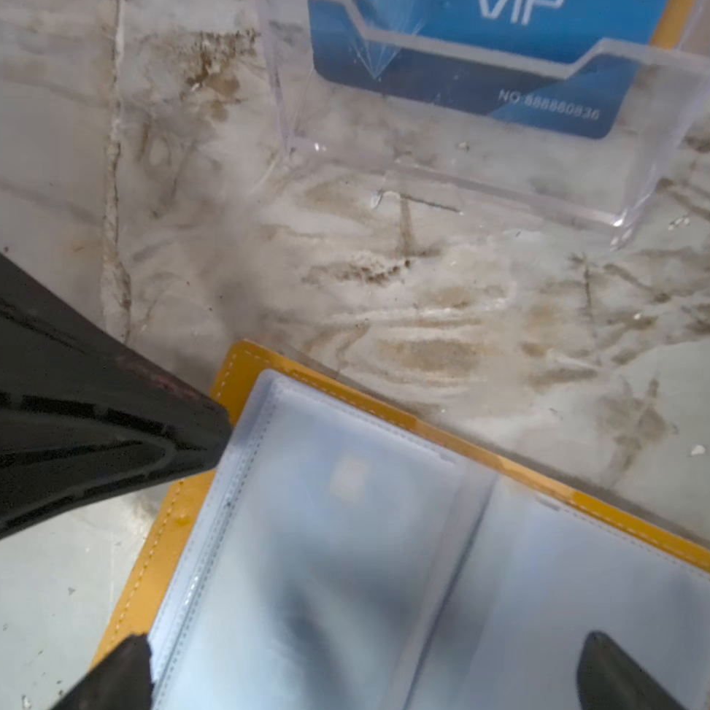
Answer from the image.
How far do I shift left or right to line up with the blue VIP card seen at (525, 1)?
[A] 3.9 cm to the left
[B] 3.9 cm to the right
B
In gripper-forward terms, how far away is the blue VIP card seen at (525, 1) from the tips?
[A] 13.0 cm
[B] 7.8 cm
B
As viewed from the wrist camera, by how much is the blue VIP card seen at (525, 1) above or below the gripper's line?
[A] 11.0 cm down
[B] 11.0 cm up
B
